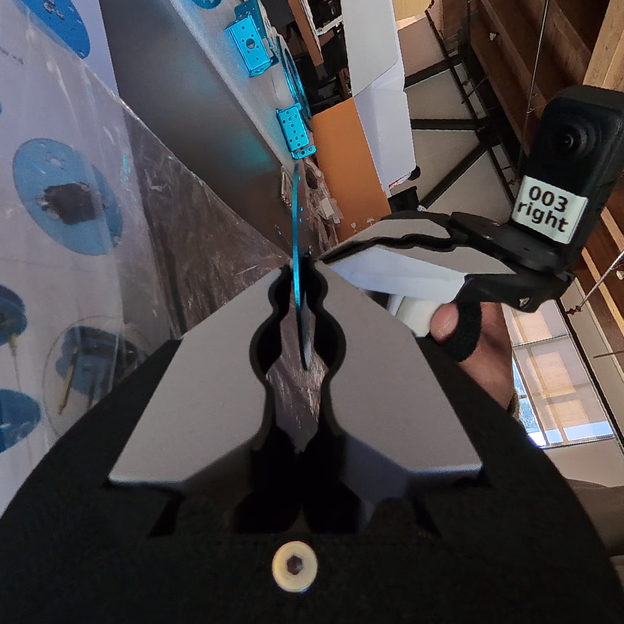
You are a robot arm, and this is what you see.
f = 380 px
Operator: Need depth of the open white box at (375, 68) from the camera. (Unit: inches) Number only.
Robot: 24.1
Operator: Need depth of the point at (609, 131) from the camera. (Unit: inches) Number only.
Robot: 7.2
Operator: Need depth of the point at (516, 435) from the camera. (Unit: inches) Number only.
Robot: 2.9
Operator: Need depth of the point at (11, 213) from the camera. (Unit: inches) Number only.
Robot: 4.1
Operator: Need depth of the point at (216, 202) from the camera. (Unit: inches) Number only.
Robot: 8.9
